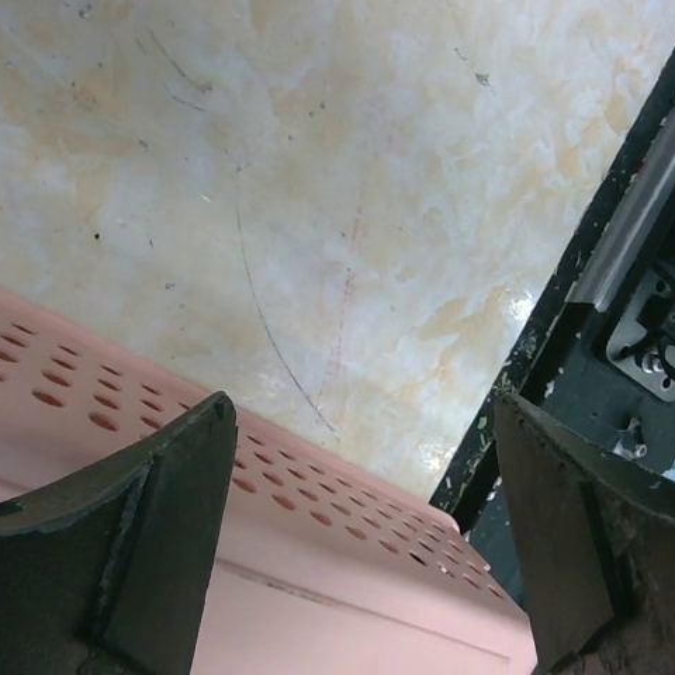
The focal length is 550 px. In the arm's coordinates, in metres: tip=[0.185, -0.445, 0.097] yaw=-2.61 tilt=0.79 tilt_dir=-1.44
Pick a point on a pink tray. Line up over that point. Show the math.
Pink tray: pixel (342, 575)
Spot straight below the gripper: (294, 355)
Error right in the picture ≈ -0.007 m, after correcting for the viewing angle (in raw pixels, the point is right of the landing spot)
Error up in the picture ≈ -0.052 m
Picture right, in the arm's axes = (cos(yaw), sin(yaw)) = (cos(-2.61), sin(-2.61)) = (-0.862, -0.507)
Picture up, in the arm's axes = (-sin(yaw), cos(yaw)) = (0.507, -0.862)
Move = error right × picture right + error up × picture up = -0.007 × (-0.862, -0.507) + (-0.052) × (0.507, -0.862) = (-0.020, 0.048) m
Target = tip + move = (0.185, -0.445) + (-0.020, 0.048) = (0.165, -0.397) m
Distance to move = √((-0.020)² + 0.048²) = 0.052 m
Lined up to begin with (within 0.02 m)? 0.052 ≥ 0.02, so no
